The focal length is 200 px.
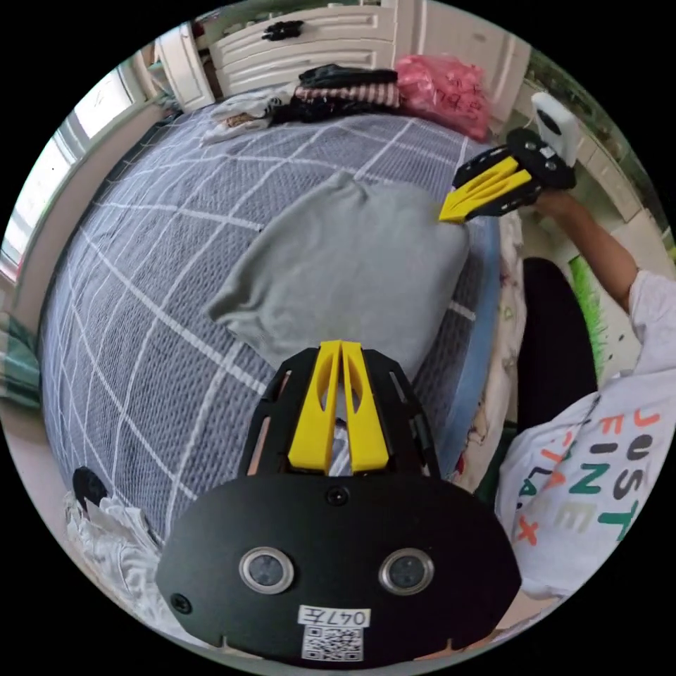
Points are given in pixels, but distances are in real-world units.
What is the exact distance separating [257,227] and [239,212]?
0.065 meters

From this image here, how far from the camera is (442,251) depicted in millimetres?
186

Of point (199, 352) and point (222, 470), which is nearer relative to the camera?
point (222, 470)

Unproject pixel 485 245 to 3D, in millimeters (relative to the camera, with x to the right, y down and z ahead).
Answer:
(229, -155, 240)

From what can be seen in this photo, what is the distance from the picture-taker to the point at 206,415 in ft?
0.636

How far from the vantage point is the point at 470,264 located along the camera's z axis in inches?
9.02

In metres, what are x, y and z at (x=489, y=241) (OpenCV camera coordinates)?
(0.242, -0.167, 0.243)

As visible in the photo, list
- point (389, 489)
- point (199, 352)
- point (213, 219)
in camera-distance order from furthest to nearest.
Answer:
point (213, 219), point (199, 352), point (389, 489)

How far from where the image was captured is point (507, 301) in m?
0.229

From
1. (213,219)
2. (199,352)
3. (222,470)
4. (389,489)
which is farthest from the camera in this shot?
(213,219)

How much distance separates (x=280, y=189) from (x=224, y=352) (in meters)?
0.283

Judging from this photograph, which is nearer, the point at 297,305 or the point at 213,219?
the point at 297,305

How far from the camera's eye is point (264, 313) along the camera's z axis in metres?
0.213

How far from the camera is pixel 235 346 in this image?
214mm

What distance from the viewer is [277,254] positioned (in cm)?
22.2

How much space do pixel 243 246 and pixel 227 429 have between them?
0.243m

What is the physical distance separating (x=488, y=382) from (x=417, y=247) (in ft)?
0.600

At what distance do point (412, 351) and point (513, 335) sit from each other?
0.632ft

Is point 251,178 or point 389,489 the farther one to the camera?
point 251,178

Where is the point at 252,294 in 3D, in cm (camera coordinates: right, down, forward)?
(-10.5, -5.8, 21.7)

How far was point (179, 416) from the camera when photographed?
19.3 cm

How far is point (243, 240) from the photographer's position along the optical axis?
0.809 ft

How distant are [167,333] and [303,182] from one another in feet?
1.068
